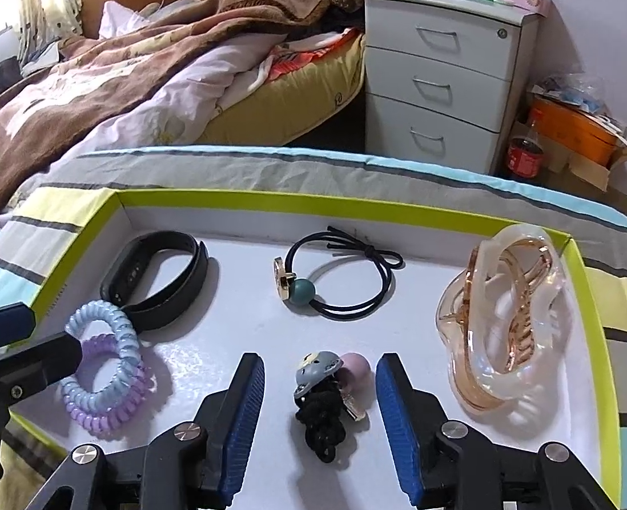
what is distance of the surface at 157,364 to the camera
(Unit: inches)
6.0 inches
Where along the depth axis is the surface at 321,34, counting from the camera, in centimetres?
83.5 centimetres
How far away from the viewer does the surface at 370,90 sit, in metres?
0.882 metres
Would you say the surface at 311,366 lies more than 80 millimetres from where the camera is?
yes
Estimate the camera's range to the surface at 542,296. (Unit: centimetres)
12.5 centimetres
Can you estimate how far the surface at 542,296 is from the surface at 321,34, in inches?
37.4 inches
